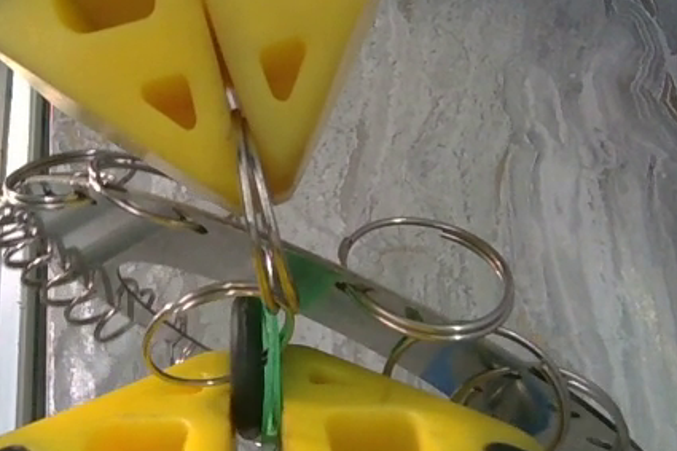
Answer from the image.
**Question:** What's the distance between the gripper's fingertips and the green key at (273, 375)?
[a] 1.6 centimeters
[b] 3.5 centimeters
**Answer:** a

